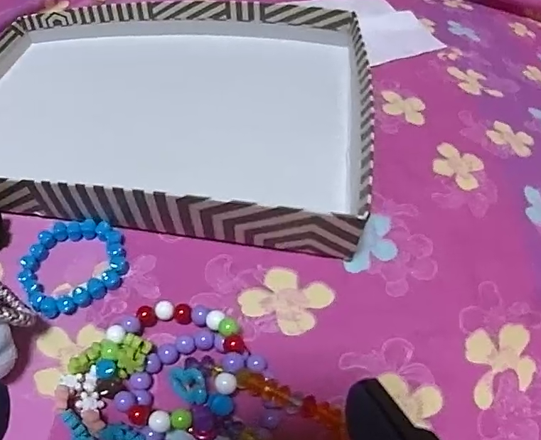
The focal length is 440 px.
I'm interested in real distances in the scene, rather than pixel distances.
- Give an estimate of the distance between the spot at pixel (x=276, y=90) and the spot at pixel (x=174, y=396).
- 0.228 metres
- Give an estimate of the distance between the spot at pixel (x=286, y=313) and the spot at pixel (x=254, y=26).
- 0.262 metres
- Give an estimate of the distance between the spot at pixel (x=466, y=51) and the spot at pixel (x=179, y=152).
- 0.310 metres
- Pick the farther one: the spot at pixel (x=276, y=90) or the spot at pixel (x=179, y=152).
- the spot at pixel (x=276, y=90)
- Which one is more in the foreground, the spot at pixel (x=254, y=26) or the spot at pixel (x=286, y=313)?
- the spot at pixel (x=286, y=313)
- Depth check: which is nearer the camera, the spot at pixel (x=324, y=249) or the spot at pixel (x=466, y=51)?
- the spot at pixel (x=324, y=249)
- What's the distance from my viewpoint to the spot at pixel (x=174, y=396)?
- 0.181 metres
